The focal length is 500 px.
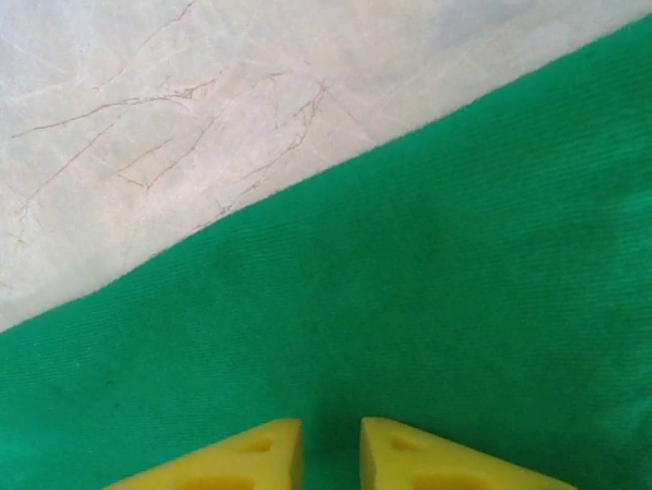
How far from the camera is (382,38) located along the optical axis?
79 mm

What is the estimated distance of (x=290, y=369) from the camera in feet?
0.313

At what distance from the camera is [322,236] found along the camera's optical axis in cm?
8.7

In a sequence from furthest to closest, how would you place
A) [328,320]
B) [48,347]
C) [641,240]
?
[48,347]
[328,320]
[641,240]

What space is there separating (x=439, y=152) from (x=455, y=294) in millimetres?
23

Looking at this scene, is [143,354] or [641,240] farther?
[143,354]

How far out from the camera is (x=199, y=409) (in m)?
0.108

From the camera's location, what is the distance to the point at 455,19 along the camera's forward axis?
0.244 ft

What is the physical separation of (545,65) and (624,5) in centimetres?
1.1

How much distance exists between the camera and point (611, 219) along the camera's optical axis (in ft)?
0.226

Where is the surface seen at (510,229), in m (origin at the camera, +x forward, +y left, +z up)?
(0.074, -0.027, 0.002)

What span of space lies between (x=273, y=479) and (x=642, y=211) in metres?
0.062

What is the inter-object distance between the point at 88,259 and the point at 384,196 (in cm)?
7.5

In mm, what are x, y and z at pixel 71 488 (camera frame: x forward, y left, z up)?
(132, 70, -66)

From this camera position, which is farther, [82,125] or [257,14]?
[82,125]

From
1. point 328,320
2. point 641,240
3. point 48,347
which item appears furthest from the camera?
point 48,347

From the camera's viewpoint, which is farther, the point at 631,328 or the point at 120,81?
the point at 120,81

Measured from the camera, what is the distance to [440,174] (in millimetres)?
77

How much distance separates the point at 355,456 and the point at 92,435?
0.070 metres

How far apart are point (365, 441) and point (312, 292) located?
0.027 m

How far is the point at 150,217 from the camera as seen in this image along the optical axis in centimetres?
10.6

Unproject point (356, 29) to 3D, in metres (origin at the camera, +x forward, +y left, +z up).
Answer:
(0.081, -0.005, 0.035)

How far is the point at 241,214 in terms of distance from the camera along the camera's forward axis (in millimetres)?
95
